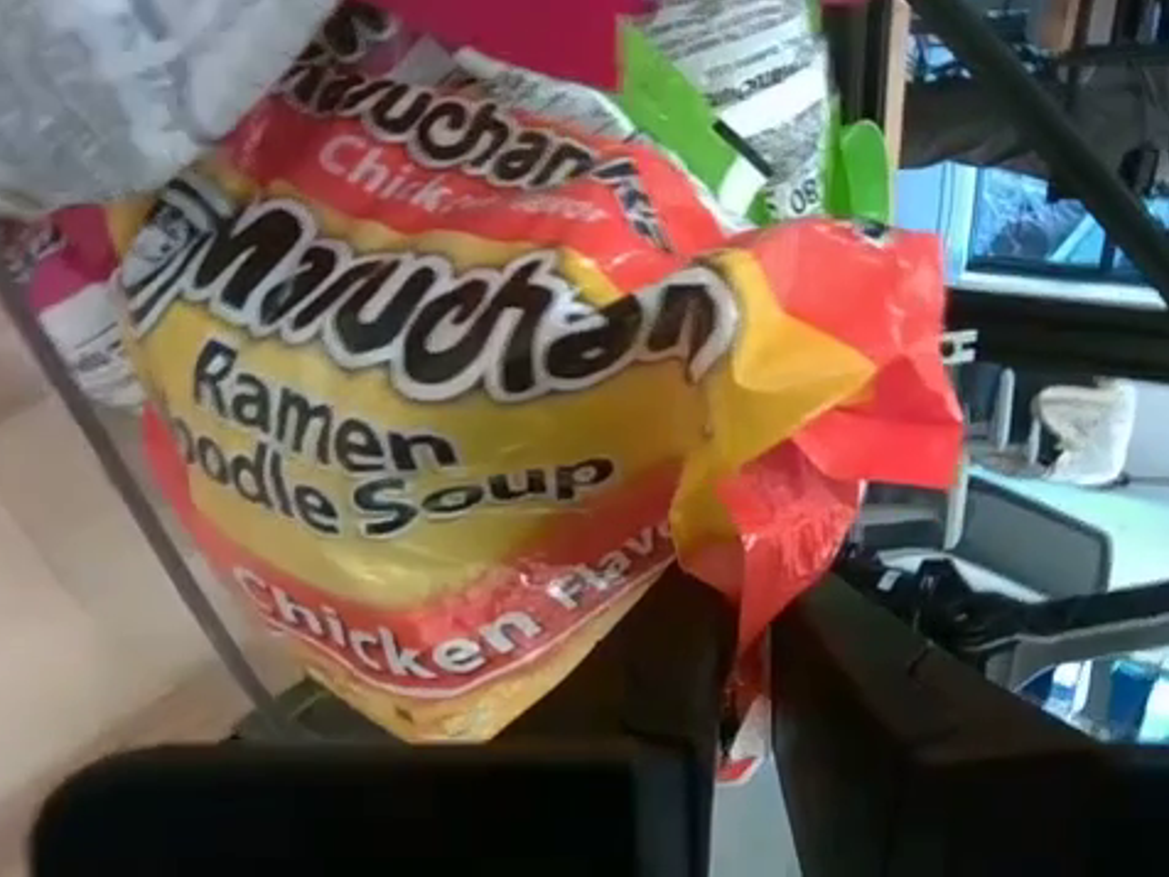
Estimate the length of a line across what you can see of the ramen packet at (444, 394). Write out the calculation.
Physical size ≈ 10.0 cm
Opposite edges: (122, 262), (833, 554)
Size in pixels = √((833 - 122)² + (554 - 262)²) = 769 px
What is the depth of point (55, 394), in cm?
16.0
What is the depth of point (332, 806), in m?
0.04
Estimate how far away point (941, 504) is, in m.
1.96
